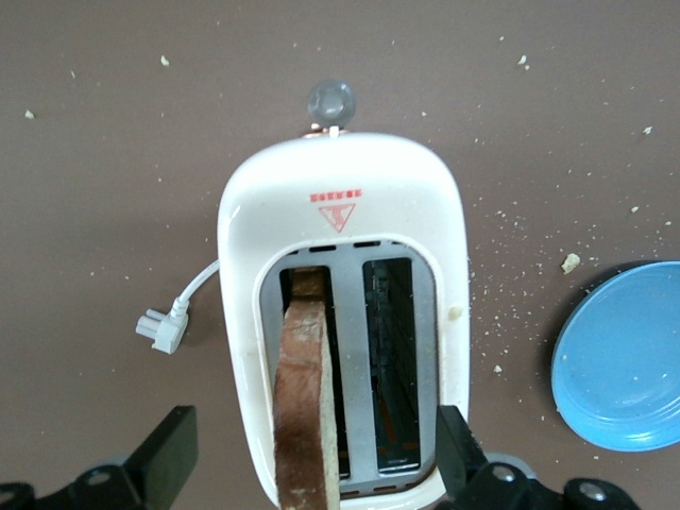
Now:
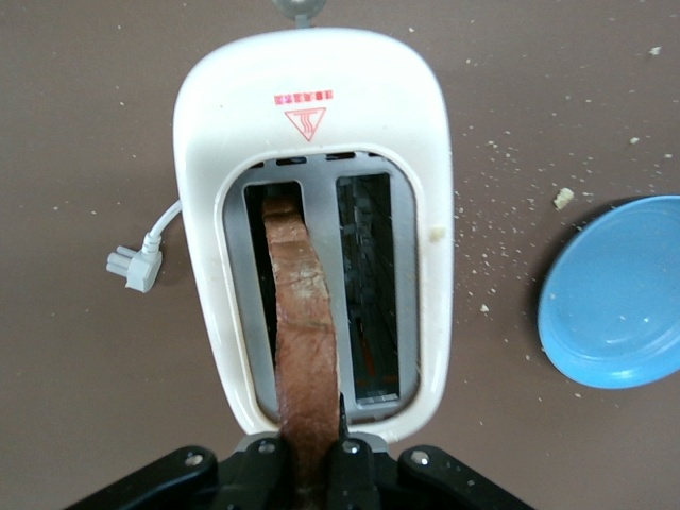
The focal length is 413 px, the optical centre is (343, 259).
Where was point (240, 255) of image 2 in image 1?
[274, 332]
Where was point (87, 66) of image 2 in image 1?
[131, 148]
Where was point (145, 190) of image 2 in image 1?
[175, 257]
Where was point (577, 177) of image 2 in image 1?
[582, 244]
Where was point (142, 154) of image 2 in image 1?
[175, 224]
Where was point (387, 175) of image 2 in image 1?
[408, 260]
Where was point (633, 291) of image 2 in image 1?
[645, 352]
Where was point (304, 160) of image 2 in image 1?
[334, 248]
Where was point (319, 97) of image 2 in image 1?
[349, 195]
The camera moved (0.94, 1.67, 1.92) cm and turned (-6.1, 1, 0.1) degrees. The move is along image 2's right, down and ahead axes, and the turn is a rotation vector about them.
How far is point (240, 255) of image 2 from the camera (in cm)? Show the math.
Same point in image 1: (274, 332)
Lens distortion: small
Corrected for the turn = (274, 332) rotated by (6.1, -1, -0.1) degrees = (268, 288)
Shift in y = 288 − 255 = 33 px
Pixels from centre = 288 − 259 = 29 px
Depth = (focal length × move down − pixels from centre × move ahead) ÷ shift = (413 × 1.67 − 29 × 1.92) ÷ 33 = (689.71 − 55.68) ÷ 33 = 634.03 ÷ 33 = 19.2 cm
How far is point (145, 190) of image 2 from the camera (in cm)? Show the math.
Same point in image 1: (175, 257)
Lens distortion: small
Corrected for the turn = (175, 257) rotated by (6.1, -1, -0.1) degrees = (165, 213)
Shift in y = 213 − 190 = 23 px
Pixels from centre = 213 − 259 = -46 px
Depth = (focal length × move down − pixels from centre × move ahead) ÷ shift = (413 × 1.67 − (-46) × 1.92) ÷ 23 = (689.71 − (-88.32)) ÷ 23 = 778.03 ÷ 23 = 33.8 cm
